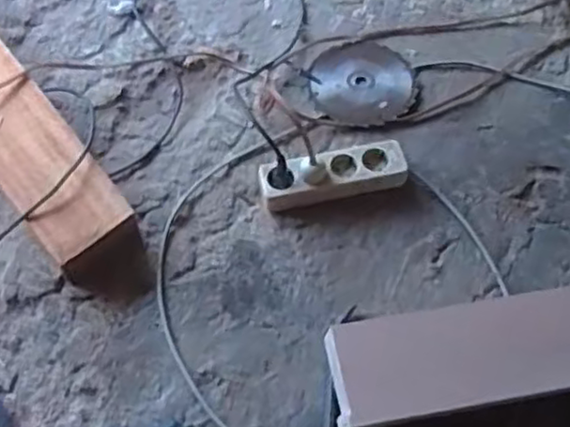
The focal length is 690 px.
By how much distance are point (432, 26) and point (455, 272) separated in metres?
0.426

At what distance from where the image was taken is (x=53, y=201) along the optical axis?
0.882 m

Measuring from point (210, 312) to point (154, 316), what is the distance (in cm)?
7.2

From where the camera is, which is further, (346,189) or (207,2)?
(207,2)

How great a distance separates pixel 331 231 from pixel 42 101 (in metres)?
0.443

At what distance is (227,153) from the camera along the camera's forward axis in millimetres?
1003

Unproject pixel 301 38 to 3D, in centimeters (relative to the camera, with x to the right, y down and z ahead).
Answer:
(2.7, -28.0, 109.4)

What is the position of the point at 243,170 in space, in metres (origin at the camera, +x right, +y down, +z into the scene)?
(-0.060, -0.063, 0.992)

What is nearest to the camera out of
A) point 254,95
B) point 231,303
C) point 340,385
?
point 340,385

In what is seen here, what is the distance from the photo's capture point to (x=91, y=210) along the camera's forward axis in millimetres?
884

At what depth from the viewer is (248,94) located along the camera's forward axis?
105.1cm

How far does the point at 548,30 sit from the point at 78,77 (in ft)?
2.478

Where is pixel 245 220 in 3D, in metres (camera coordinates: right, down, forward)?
(-0.055, 0.009, 0.959)

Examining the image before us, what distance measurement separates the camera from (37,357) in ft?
2.849

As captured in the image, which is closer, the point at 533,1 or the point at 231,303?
the point at 231,303

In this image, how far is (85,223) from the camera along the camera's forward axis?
0.876 metres

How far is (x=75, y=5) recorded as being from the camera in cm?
111.8

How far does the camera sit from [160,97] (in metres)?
1.066

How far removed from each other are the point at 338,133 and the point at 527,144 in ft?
0.915

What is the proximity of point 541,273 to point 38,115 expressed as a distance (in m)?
0.715

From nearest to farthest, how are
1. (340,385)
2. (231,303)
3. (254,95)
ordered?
(340,385)
(231,303)
(254,95)

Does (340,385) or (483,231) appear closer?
(340,385)

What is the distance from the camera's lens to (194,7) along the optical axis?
113.1cm
